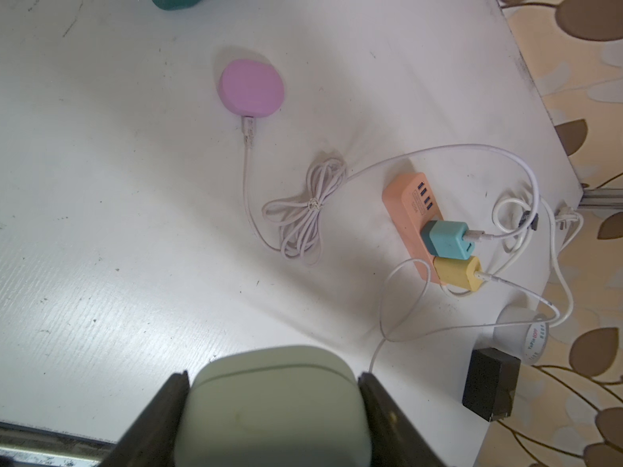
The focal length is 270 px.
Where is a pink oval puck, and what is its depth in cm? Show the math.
Location: (251, 84)
Endpoints: (219, 81), (284, 97)
Span in pixels = sqrt((284 - 219)**2 + (97 - 81)**2) = 67 px
Actual span ~ 6.0 cm
Depth = focal length * actual span / span in pixels = 270 * 6.0 / 67 = 24.2 cm
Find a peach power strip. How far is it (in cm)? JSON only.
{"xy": [409, 200], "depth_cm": 32.8}
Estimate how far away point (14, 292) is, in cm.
20.2
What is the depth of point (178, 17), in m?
0.227
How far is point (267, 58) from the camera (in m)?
0.263
